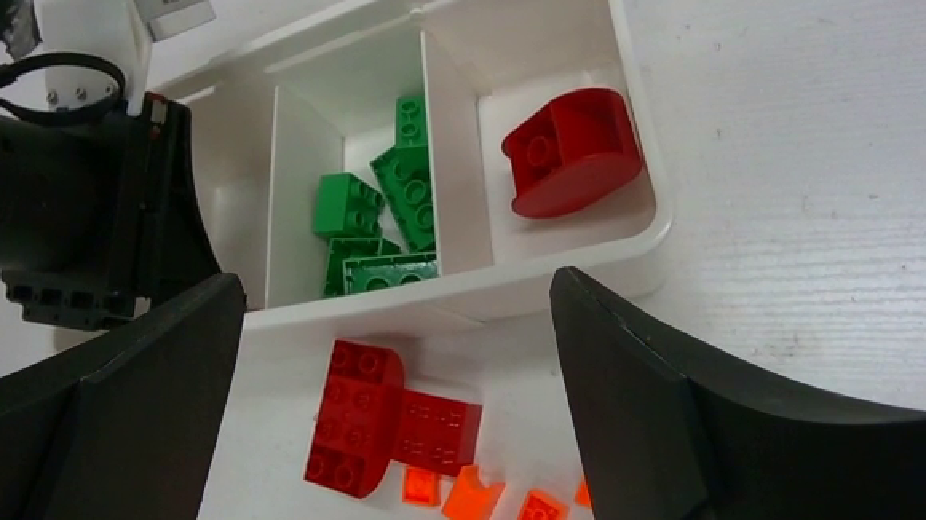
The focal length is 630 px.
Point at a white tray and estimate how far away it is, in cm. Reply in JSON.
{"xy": [513, 23], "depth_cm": 29.4}
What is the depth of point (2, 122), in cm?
21.8
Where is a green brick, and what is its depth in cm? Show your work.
Location: (348, 206)
Edge pixels: (316, 206), (382, 206)
Apparent size = 382 − 316 = 66 px
Physical size ≈ 3.6 cm
Depth = focal length × physical size ÷ apparent size = 630 × 3.6 ÷ 66 = 34.4 cm
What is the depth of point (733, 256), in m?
0.262
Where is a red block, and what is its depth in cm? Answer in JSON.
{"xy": [572, 153], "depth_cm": 25.1}
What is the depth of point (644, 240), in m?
0.190
